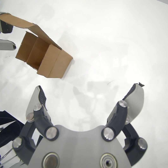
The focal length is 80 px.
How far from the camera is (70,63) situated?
259 millimetres

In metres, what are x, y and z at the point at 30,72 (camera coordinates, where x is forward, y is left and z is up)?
(0.295, 0.214, 0.046)

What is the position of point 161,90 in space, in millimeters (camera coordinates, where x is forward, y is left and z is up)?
(214, -230, -19)

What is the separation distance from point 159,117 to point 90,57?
28.6 centimetres

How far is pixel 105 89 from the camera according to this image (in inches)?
9.65

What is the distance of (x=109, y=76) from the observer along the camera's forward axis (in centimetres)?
23.9

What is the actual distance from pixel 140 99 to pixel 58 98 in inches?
9.95

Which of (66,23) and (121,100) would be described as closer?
(121,100)

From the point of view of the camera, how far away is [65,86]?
0.889 ft

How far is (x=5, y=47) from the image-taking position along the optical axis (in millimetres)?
154

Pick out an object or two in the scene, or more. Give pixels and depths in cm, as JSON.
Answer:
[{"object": "carton", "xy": [47, 57], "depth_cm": 17.3}]

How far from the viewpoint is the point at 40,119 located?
0.07 metres

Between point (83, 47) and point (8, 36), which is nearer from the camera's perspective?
point (83, 47)

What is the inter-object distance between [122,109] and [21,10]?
0.50 metres

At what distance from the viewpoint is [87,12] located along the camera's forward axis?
22.9cm

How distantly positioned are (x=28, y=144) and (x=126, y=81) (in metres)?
0.25

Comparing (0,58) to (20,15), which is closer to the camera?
(20,15)

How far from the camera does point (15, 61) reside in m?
0.30
